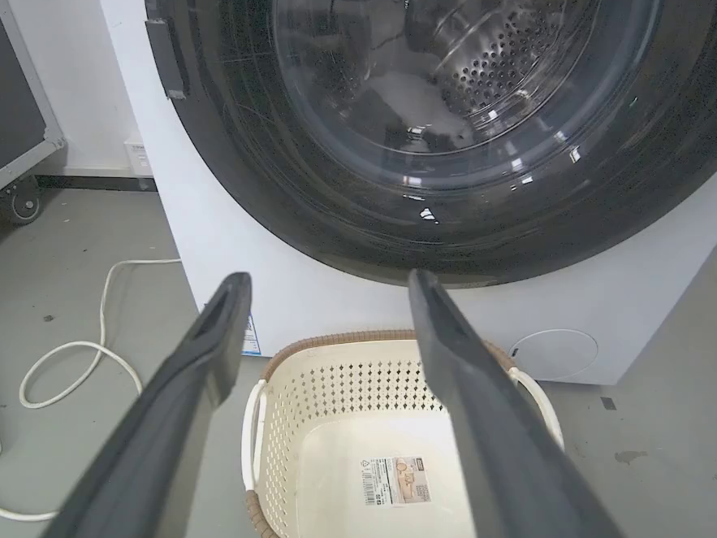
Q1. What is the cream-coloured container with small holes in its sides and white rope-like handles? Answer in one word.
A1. Basket

Q2. How far from the camera would you say the perforated steel drum @ (491,65) is? In millimetres, please.
A2. 372 mm.

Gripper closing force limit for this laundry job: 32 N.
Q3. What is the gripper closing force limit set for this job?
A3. 32 N

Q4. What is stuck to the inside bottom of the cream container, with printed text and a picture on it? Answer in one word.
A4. Label

Q5. How far is pixel (360,126) from me, looking through this camera? In millimetres, please.
A5. 408 mm.

Q6. I need to know if pixel (602,455) is closer than 1300 mm to the camera.
A6. Yep.

Q7. Need depth of pixel (383,58) from the camera. In millimetres, please.
A7. 373 mm.

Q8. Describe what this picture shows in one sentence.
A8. Two dark gripper fingers reach over a cream perforated basket on a grey floor, in front of a white front-loading washing machine with a round dark door.

